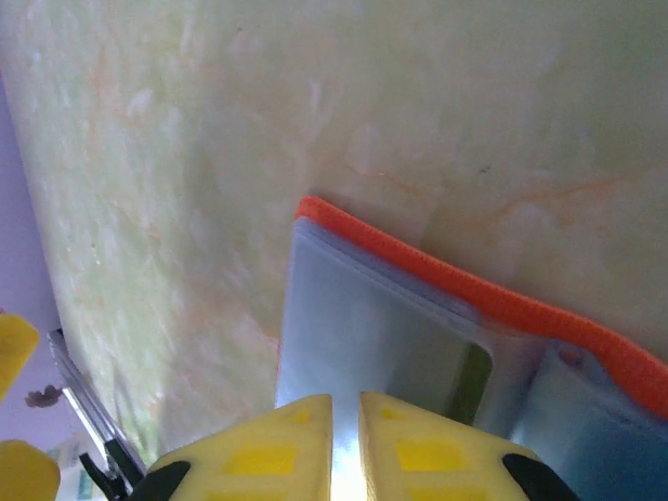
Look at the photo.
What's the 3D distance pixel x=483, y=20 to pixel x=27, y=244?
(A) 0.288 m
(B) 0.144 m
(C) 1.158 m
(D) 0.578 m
D
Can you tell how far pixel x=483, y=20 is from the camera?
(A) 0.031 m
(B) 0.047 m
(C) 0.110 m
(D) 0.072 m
D
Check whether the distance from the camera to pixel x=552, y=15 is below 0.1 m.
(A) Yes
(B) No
A
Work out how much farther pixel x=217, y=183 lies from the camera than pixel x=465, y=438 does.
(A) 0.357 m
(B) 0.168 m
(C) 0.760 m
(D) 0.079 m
D
